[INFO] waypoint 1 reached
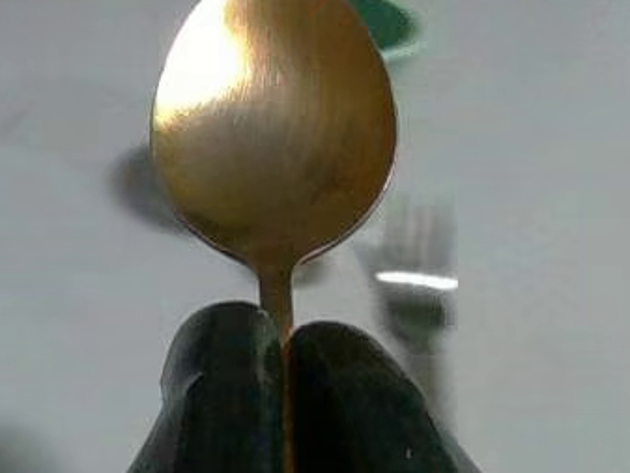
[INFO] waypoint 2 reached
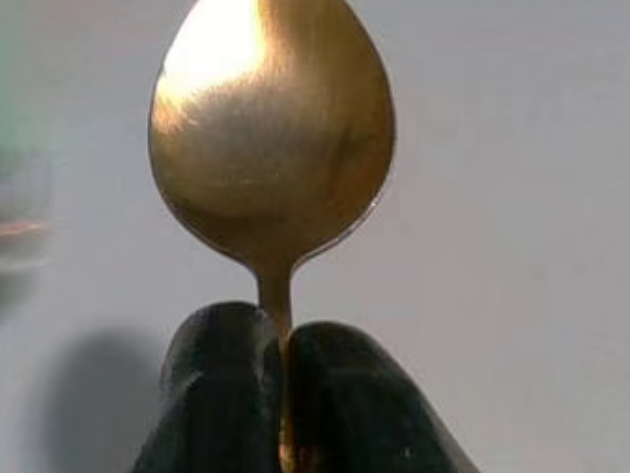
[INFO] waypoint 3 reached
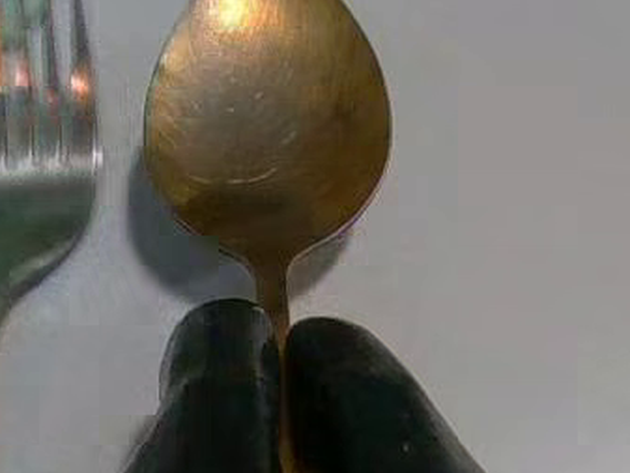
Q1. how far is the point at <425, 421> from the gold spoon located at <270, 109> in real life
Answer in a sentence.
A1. I get 7.2 cm.

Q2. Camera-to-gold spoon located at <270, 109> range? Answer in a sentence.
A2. I'd say 13.1 cm.

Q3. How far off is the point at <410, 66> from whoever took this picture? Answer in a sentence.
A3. It's 15.4 cm away.

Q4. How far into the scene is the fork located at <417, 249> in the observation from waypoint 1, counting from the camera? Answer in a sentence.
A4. It's 31.1 cm away.

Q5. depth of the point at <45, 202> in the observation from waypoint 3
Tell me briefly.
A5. Estimated at 14.0 cm.

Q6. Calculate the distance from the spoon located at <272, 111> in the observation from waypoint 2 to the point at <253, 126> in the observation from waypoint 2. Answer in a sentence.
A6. They're about 0.4 cm apart.

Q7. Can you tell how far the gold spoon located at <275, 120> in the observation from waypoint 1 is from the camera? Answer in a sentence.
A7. I'd estimate 13.0 cm.

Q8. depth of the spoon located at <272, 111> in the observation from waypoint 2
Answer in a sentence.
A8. It's about 13.3 cm away.

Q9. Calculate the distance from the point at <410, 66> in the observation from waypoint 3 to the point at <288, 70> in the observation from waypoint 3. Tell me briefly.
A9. 3.2 cm

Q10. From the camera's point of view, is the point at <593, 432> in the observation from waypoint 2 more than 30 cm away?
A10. No

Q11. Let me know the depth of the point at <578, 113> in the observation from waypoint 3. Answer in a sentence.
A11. It's about 14.6 cm away.

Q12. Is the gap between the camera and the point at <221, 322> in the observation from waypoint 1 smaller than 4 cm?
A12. No

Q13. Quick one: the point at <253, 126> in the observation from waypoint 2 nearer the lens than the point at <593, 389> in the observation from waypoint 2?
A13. Yes

